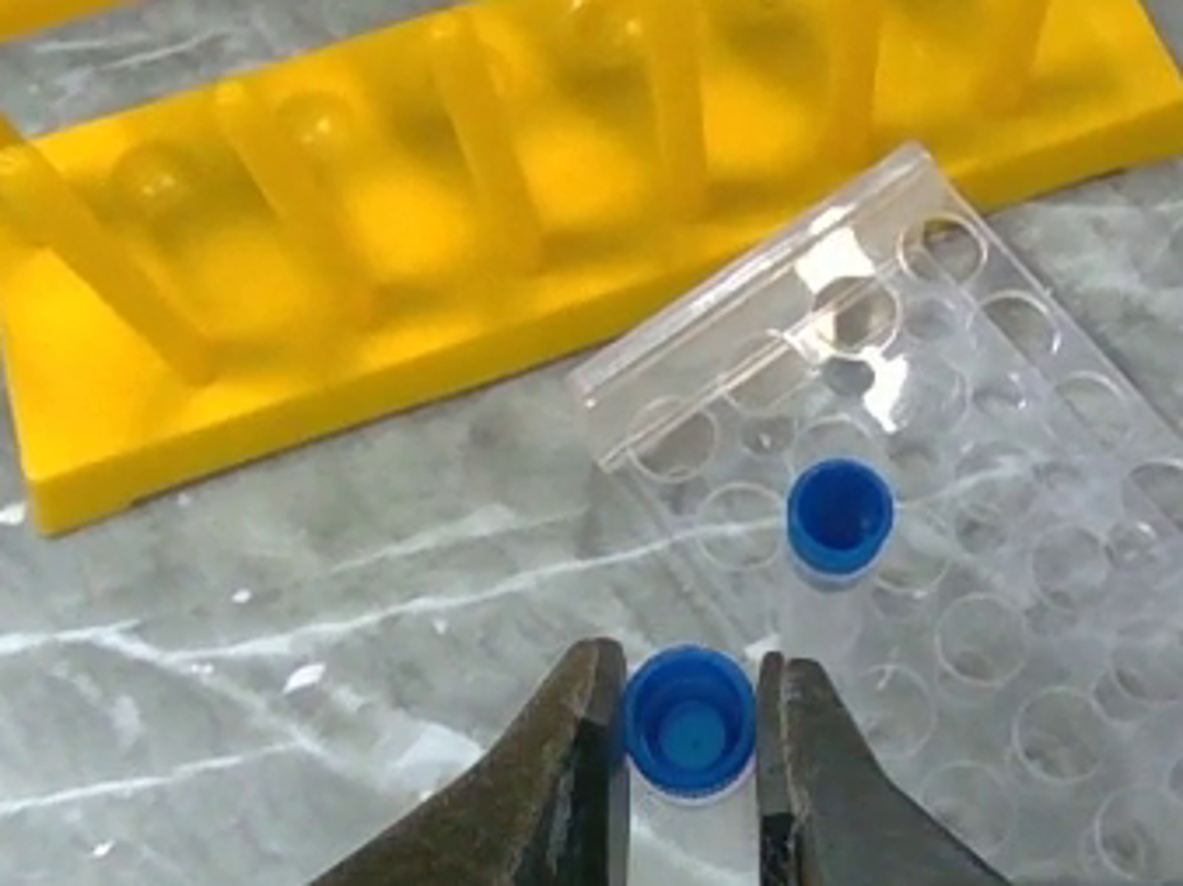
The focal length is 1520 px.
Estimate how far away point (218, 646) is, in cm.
27.6
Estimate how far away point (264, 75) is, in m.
0.303
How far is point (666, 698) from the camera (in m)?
0.135
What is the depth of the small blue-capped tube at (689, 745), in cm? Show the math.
True size ≈ 1.5 cm
Opposite edges: (689, 646), (689, 803)
Size in pixels = 803 - 646 = 157 px
Distance = focal length * true size / size in pixels = 1520 * 1.5 / 157 = 14.5 cm
